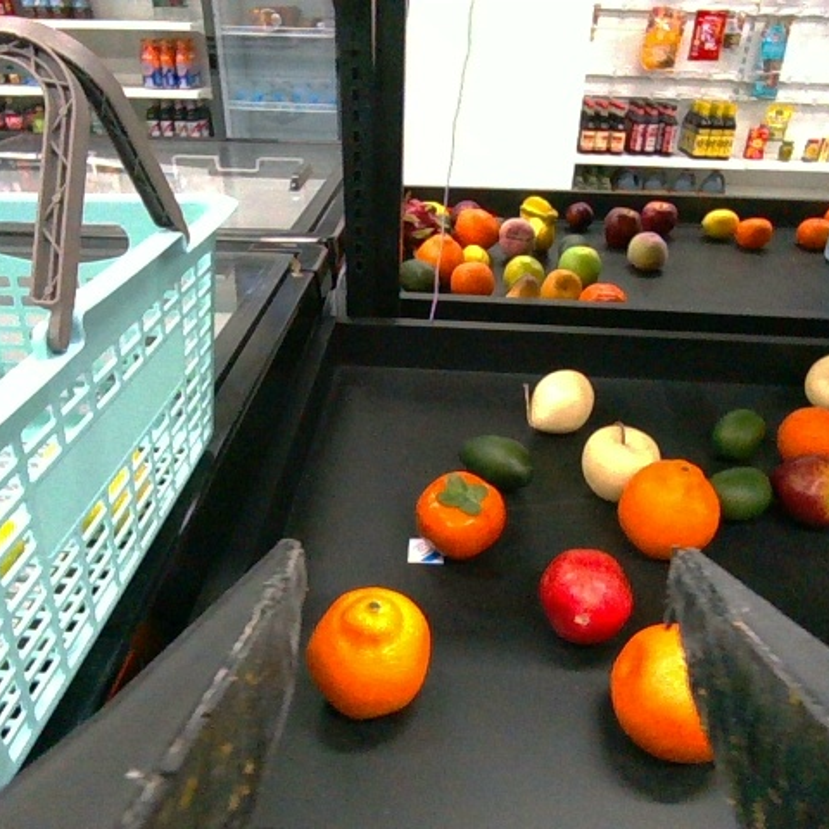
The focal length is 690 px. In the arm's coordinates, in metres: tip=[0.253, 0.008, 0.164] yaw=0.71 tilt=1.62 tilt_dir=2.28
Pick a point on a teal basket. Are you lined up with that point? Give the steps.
Teal basket: pixel (31, 467)
Spot straight below the gripper: below the image
Error right in the image ≈ -0.173 m
Error up in the image ≈ 0.171 m
Image right, in the arm's axes = (cos(yaw), sin(yaw)) = (cos(0.71), sin(0.71)) = (0.758, 0.652)
Image up, in the arm's axes = (-sin(yaw), cos(yaw)) = (-0.652, 0.758)
Move = error right × image right + error up × image up = -0.173 × (0.758, 0.652) + 0.171 × (-0.652, 0.758) = (-0.243, 0.017) m
New position = tip + move = (0.253, 0.008) + (-0.243, 0.017) = (0.010, 0.025) m
Length of the move = √((-0.243)² + 0.017²) = 0.244 m
Lined up (within 0.02 m)? 0.244 ≥ 0.02, so no
